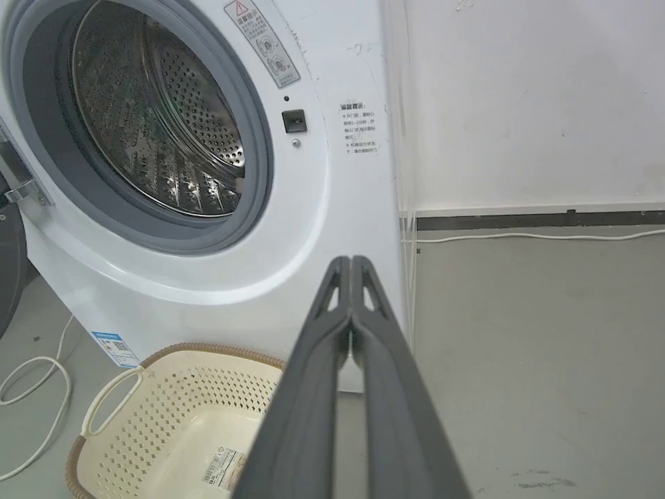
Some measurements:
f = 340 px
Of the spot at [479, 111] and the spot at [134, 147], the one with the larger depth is the spot at [479, 111].
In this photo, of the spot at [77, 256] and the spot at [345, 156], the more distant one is the spot at [77, 256].
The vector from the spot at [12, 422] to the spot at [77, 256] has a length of 46.4 centimetres.
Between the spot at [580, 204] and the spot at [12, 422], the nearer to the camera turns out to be the spot at [12, 422].
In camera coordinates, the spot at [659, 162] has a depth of 72.5 centimetres.
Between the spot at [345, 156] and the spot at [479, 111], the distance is 58.0 centimetres.
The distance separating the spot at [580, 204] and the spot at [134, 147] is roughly 96.9 centimetres.
